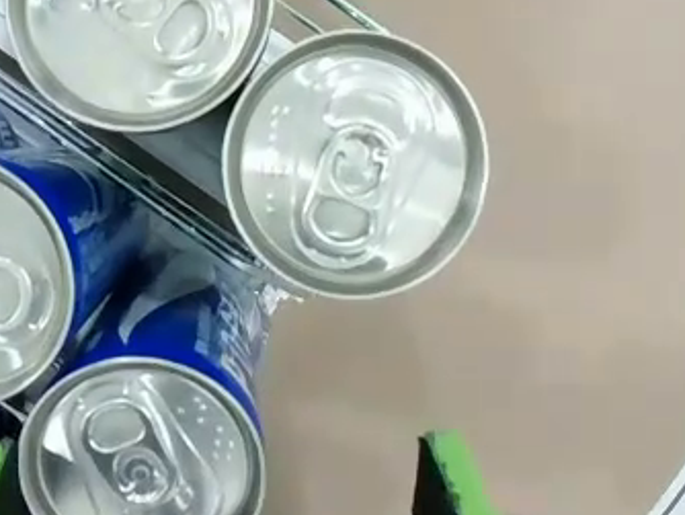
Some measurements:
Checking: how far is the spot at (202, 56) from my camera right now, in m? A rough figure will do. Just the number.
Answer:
0.13
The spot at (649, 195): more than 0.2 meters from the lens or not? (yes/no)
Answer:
Yes
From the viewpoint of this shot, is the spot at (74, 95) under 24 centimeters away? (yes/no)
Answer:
Yes
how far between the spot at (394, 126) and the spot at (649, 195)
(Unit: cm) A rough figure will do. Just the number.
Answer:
21
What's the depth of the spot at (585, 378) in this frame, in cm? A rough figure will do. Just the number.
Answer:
32
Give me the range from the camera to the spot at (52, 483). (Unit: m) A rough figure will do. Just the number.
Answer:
0.14
